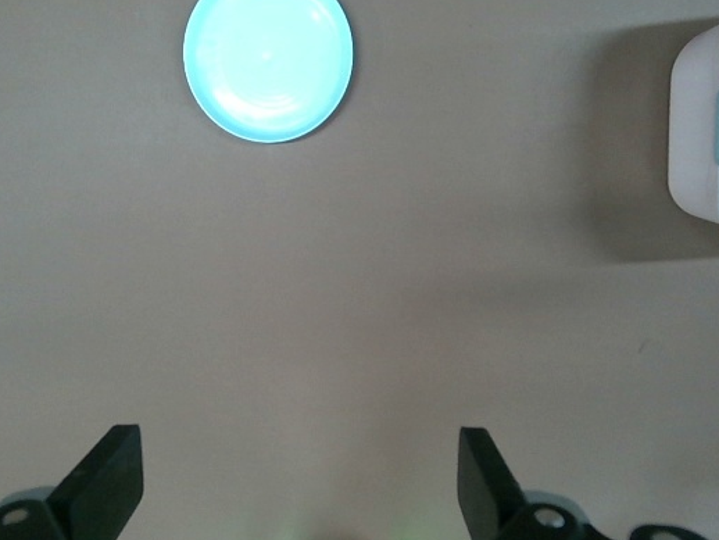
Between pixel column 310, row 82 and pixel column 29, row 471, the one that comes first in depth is pixel column 310, row 82.
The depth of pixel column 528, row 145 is 60.6 cm.
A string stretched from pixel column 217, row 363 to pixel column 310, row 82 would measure 35.4 cm.
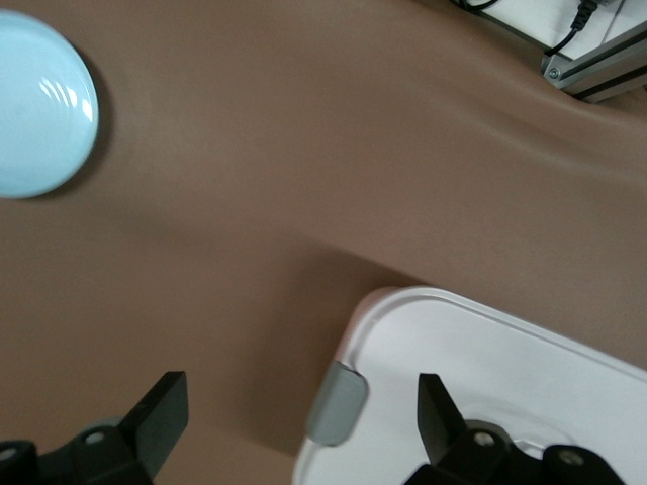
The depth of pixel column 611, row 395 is 33.3 cm.
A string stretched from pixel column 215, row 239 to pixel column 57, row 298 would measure 19.2 cm.
